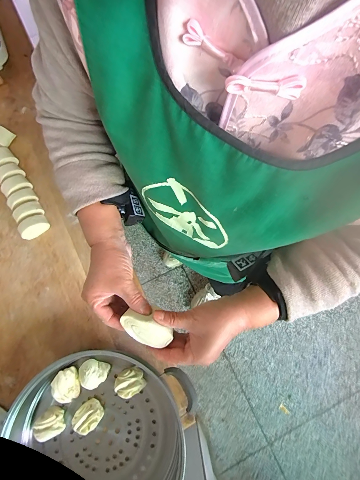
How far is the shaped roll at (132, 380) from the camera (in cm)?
49.7
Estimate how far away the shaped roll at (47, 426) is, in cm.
48.2
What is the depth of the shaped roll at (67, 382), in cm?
49.6
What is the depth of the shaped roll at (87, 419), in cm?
48.4
